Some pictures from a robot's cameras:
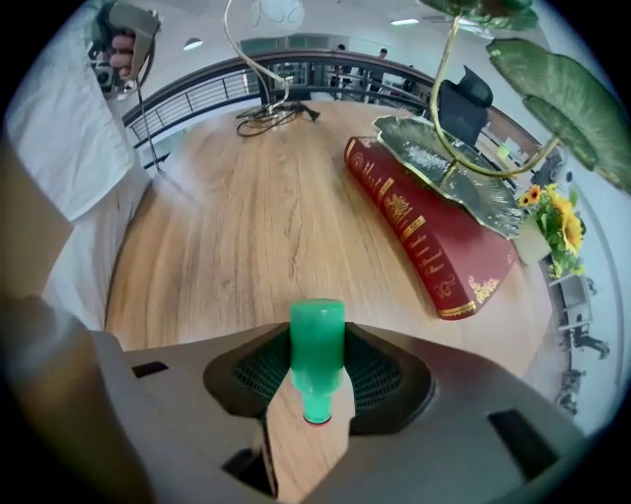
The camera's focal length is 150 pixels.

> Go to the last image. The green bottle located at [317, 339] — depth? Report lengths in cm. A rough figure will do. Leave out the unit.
9
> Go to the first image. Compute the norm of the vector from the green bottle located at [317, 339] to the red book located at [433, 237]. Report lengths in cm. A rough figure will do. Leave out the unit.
14
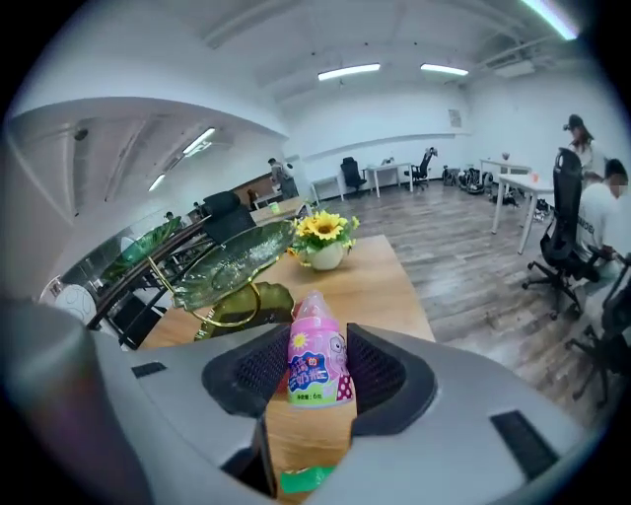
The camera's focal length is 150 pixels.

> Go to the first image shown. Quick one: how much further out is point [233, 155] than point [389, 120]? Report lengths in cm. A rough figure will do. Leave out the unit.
9
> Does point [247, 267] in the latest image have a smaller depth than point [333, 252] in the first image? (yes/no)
no
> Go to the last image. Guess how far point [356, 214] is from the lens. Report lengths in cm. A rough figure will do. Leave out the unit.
300
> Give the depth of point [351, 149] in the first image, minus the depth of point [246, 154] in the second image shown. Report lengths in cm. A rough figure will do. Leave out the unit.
-367
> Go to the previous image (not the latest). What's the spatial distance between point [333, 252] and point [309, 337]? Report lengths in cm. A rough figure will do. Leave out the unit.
10
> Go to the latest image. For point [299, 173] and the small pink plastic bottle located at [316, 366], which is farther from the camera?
point [299, 173]
